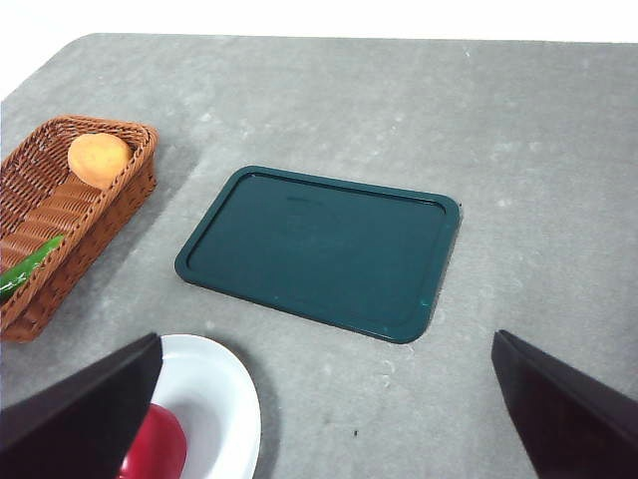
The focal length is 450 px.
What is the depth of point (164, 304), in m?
0.447
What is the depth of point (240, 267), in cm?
45.0
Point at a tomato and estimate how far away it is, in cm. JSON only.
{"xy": [156, 456], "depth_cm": 31.0}
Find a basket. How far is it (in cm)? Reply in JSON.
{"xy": [45, 200], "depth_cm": 57.6}
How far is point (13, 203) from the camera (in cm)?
55.2
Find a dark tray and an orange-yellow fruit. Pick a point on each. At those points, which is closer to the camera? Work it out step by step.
Dark tray: at (346, 254), depth ≈ 43.3 cm
Orange-yellow fruit: at (98, 155), depth ≈ 50.4 cm
Comparison: 43.3 < 50.4
Closer to the camera: dark tray
